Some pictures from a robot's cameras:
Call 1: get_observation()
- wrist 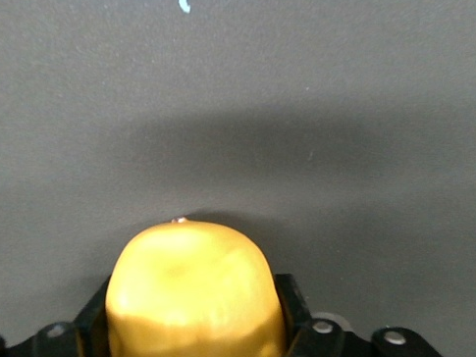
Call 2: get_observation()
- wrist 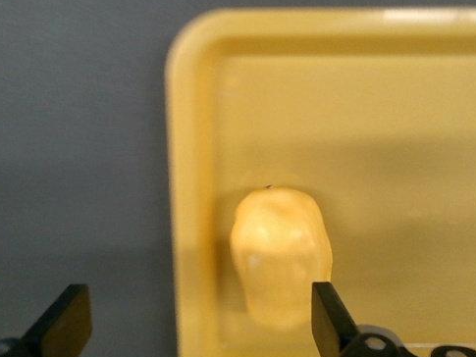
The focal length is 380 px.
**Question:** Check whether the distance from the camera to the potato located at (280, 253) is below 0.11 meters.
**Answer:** No.

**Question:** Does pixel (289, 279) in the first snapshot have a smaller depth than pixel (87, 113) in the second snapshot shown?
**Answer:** Yes.

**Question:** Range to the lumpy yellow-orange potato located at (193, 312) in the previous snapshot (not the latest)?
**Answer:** 0.120 meters.

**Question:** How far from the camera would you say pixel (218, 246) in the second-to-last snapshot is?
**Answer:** 0.134 meters.

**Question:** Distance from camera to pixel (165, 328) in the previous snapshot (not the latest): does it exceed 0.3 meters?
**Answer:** No.

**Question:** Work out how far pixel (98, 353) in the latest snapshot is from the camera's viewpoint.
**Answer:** 0.296 meters.

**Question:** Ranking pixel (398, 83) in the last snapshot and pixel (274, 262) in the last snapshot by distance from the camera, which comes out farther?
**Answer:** Pixel (398, 83) in the last snapshot.

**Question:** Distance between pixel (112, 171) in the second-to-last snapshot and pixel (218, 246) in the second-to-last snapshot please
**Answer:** 0.055 meters.

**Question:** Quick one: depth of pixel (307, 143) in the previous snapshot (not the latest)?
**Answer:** 0.154 meters.

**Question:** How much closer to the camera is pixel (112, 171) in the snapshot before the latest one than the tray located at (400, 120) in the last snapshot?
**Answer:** 0.099 meters.

